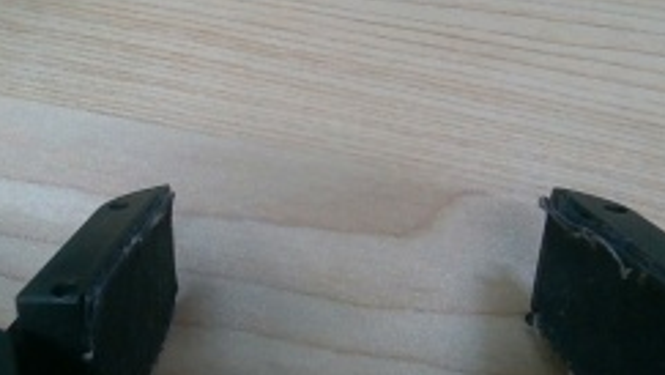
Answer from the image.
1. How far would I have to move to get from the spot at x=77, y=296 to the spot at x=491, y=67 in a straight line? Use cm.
10.7
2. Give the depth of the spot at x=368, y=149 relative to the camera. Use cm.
12.3
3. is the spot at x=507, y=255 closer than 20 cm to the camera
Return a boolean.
true
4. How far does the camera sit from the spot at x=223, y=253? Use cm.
11.0
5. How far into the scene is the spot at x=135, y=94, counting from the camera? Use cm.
12.8
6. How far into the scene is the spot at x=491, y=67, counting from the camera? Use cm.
13.6
